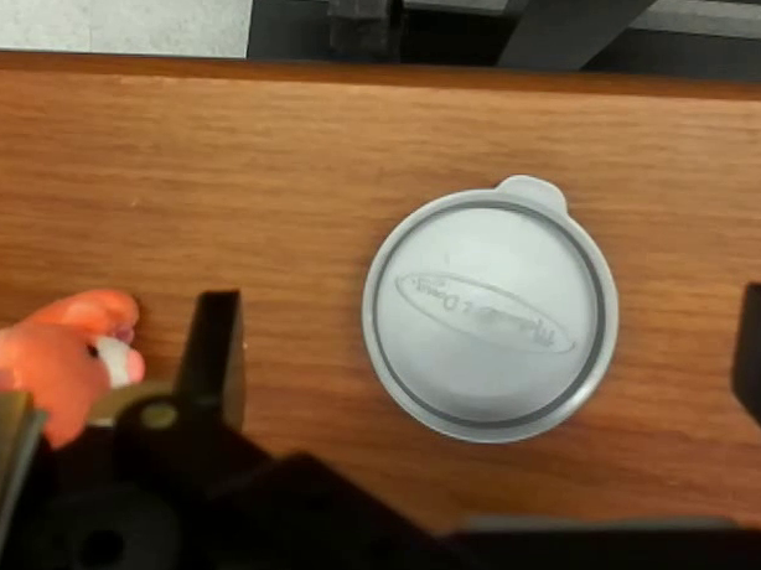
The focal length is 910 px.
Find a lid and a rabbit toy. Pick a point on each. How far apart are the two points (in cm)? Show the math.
Lid: pixel (485, 397), depth ~ 25.0 cm
Rabbit toy: pixel (57, 364), depth ~ 20.4 cm
Gap across the image ~ 10.5 cm
Depth gap = 25.0 - 20.4 = 4.6 cm
Distance = sqrt(gap across the image**2 + depth gap**2) = sqrt(10.5**2 + 4.6**2) = 11.5 cm
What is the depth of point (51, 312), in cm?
22.9
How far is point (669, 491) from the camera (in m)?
0.25
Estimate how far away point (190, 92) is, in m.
0.26
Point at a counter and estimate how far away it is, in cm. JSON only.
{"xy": [233, 149], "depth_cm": 26.1}
